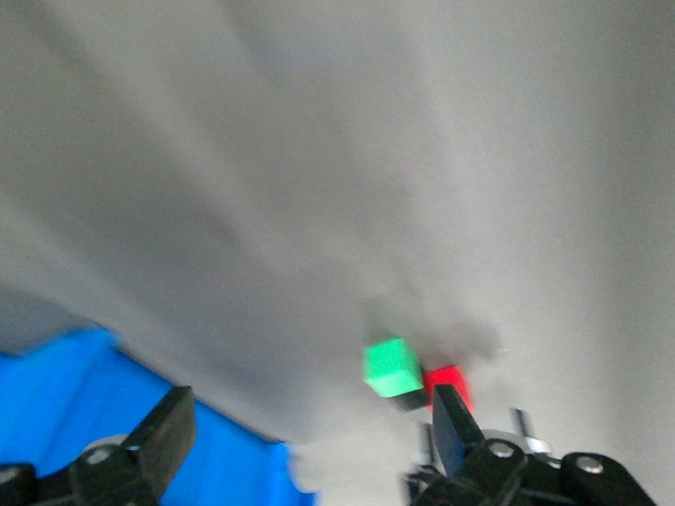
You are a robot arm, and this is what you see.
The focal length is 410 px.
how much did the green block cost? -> can't tell from a photo
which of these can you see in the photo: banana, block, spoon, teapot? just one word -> block
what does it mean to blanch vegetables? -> boil briefly, then chill in ice water
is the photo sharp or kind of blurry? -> kind of blurry
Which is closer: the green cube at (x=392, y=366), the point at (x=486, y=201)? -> The point at (x=486, y=201)
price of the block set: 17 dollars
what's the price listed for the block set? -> 17 dollars
